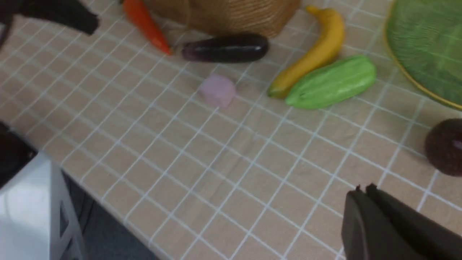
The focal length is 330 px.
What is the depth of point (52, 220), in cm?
50.5
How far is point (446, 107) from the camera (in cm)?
42.9
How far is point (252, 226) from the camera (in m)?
0.399
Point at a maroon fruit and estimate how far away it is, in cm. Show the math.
Position in the image: (446, 146)
Edge pixels: (443, 121), (443, 173)
Apparent size = 173 - 121 = 52 px
True size ~ 5.8 cm
Depth = focal length * true size / apparent size = 330 * 5.8 / 52 = 36.8 cm
